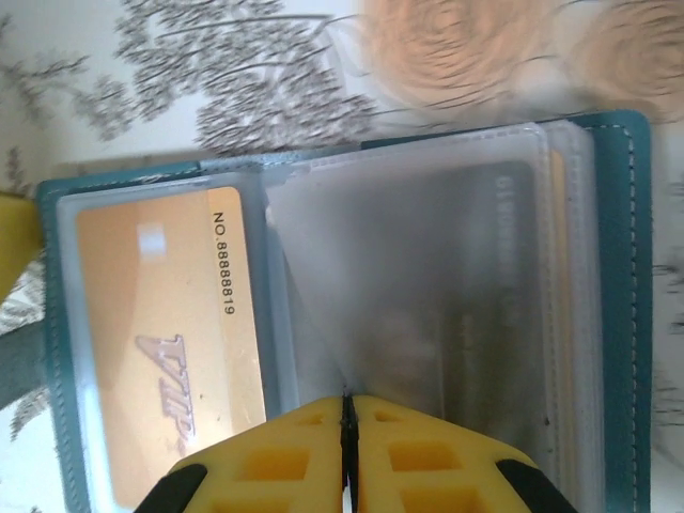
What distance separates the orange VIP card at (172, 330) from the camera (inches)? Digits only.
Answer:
4.3
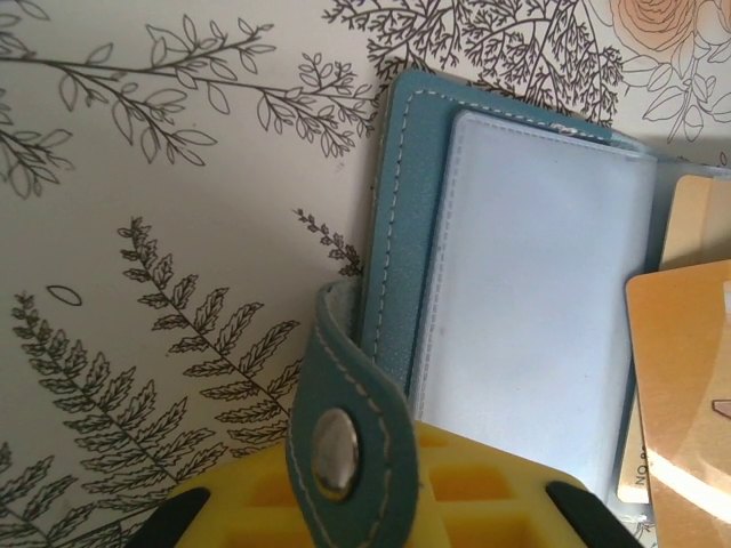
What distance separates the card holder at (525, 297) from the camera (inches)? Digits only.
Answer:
3.8
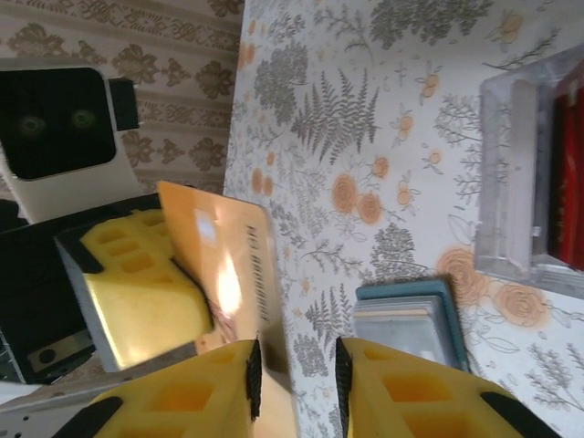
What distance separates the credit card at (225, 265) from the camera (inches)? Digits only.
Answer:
3.7
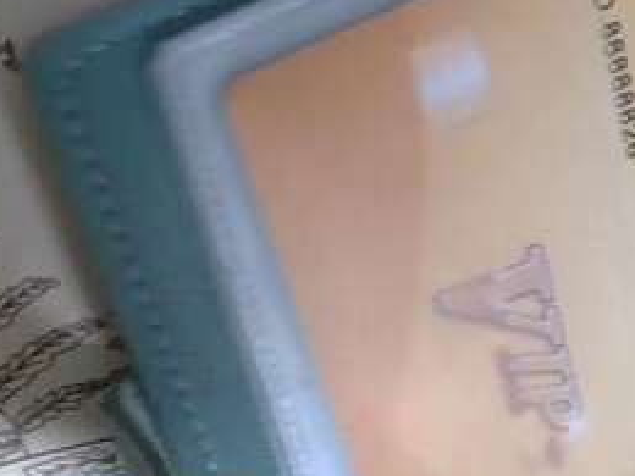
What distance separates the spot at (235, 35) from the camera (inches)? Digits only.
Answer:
4.0
